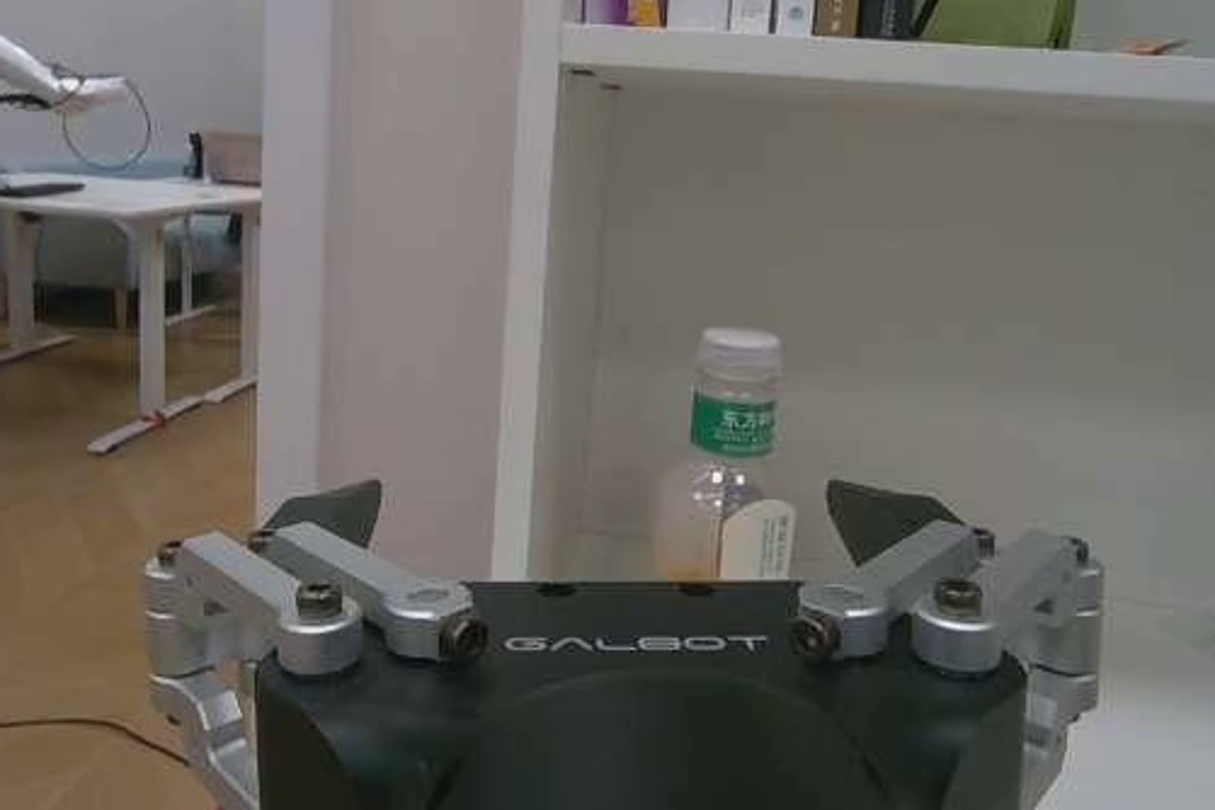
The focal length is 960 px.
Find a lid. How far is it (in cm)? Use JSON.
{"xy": [733, 352], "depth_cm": 45.6}
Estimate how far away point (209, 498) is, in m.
2.540
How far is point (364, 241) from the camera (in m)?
0.720
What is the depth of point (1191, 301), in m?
0.626
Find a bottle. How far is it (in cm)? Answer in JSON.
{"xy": [723, 527], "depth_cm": 45.6}
